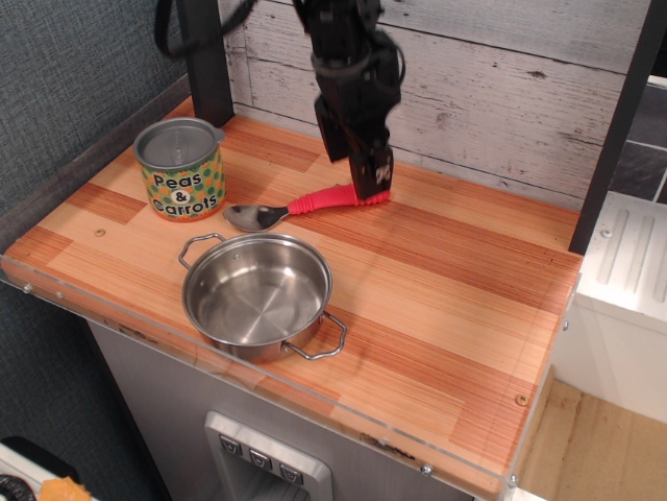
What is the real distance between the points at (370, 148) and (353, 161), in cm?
2.4
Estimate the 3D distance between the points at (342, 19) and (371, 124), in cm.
7.9
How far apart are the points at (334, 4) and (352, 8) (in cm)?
1.3
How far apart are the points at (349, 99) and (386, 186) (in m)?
0.079
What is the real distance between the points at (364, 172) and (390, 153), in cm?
2.2
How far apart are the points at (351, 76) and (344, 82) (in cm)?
0.6
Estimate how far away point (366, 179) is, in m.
0.450
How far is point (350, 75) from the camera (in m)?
0.406
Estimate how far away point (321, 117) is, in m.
0.482
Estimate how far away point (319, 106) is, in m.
0.480
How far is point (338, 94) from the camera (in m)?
0.422
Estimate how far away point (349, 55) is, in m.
0.401
